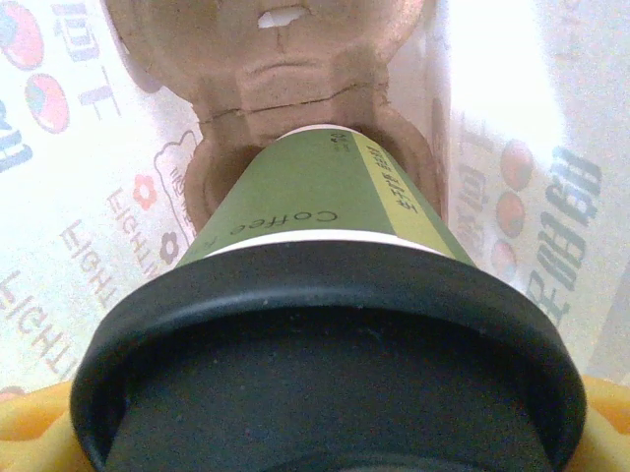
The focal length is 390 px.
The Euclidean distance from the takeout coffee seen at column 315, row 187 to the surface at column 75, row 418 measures 0.060 meters.
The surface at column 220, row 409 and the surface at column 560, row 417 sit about 0.054 meters from each other.
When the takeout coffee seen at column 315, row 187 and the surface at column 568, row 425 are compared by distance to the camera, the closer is the surface at column 568, row 425.
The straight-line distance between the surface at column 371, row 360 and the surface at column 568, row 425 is 0.037 meters.
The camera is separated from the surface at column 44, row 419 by 0.065 meters.
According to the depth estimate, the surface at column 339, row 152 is 0.106 meters from the camera.
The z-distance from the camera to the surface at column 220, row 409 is 0.046 meters.
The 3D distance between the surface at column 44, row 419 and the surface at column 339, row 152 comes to 0.086 meters.
